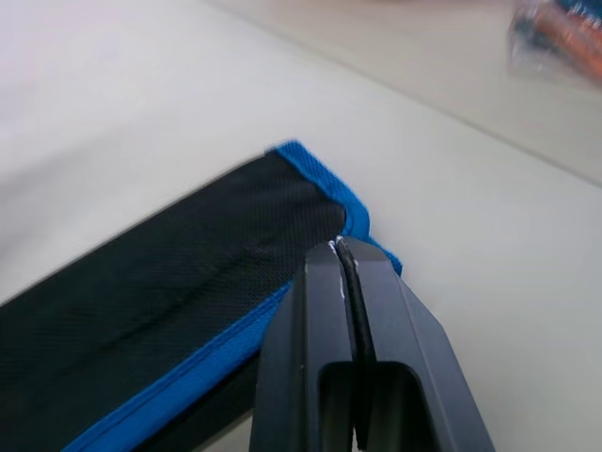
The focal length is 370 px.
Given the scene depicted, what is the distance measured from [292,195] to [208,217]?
32mm

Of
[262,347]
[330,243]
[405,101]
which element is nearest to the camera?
[262,347]

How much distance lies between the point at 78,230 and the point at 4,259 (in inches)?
1.10

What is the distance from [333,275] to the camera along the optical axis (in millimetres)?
73

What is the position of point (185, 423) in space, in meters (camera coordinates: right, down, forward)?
(-0.032, 0.054, 0.099)

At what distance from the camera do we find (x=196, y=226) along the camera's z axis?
0.427 feet

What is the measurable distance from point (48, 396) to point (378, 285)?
102 millimetres

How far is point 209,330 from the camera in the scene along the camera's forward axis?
11.0 cm

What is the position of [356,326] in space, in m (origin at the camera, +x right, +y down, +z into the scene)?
(0.010, 0.018, 0.064)

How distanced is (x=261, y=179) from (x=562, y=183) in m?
0.125

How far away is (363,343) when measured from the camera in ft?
0.199

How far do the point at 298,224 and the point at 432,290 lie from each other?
0.050 meters

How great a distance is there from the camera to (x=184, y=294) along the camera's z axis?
0.118 metres

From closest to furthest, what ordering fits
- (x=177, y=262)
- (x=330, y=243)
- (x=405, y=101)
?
(x=330, y=243), (x=177, y=262), (x=405, y=101)

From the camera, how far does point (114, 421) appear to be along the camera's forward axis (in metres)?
0.097

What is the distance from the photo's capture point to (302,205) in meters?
0.137

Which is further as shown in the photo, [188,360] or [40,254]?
[40,254]

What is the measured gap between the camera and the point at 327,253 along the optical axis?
0.269 feet

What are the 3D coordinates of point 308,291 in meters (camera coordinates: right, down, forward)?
(0.001, 0.013, 0.068)

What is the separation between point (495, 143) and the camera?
0.559 ft

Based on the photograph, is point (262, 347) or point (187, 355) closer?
point (262, 347)

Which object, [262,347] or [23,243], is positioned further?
[23,243]

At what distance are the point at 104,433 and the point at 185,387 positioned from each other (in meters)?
0.023
